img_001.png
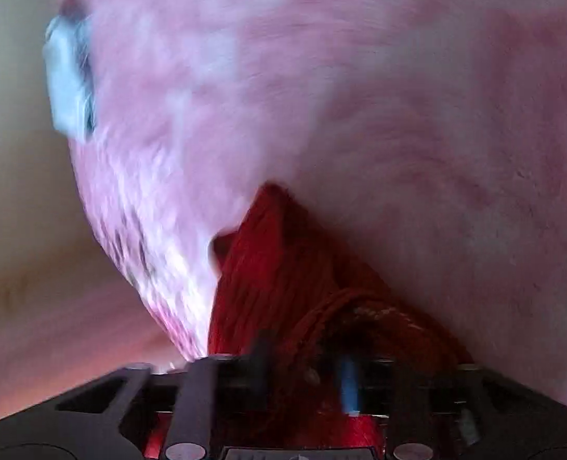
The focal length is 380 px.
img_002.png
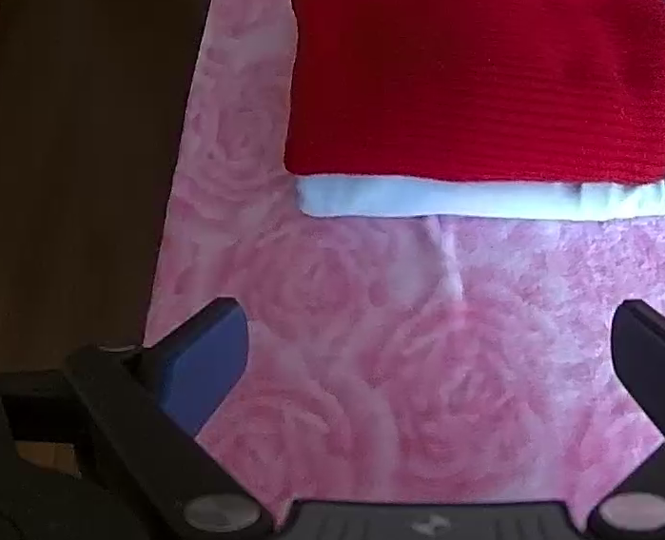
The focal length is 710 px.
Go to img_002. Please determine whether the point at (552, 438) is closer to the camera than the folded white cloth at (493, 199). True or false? True.
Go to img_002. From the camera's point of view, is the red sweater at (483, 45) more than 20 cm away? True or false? True.
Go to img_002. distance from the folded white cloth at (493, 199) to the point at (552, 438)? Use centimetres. 16.0
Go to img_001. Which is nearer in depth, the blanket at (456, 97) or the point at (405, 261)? blanket at (456, 97)
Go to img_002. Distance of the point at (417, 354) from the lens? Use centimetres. 42.3
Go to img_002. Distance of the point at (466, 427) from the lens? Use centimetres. 40.1
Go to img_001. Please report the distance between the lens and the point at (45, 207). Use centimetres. 152.1
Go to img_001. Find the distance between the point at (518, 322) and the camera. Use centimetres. 14.8
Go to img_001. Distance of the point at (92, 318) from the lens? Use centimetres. 127.5
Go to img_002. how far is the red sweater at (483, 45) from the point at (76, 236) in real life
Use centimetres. 87.8
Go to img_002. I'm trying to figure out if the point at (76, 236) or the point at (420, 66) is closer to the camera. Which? point at (420, 66)
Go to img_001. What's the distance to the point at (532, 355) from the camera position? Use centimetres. 14.4
